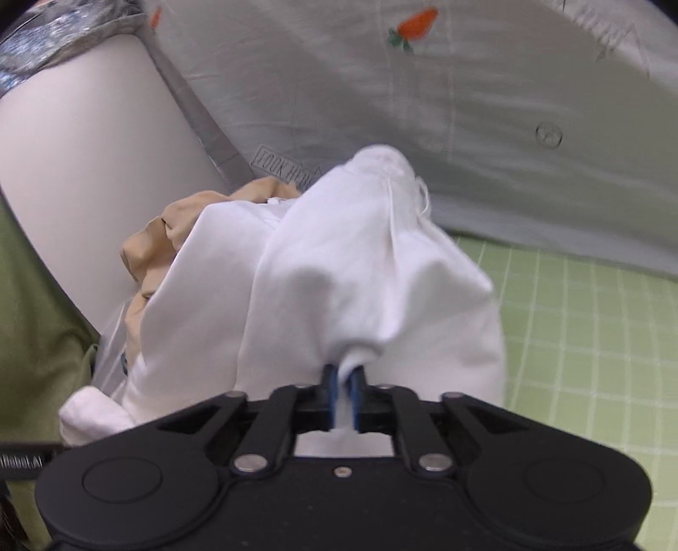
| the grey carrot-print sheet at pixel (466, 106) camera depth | 0.30 m |
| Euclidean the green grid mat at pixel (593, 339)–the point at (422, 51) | 0.36 m |
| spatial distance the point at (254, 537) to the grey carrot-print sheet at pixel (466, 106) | 0.39 m |
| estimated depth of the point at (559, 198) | 0.31 m |
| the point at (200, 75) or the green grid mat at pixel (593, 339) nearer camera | the green grid mat at pixel (593, 339) |
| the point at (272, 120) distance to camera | 0.46 m |
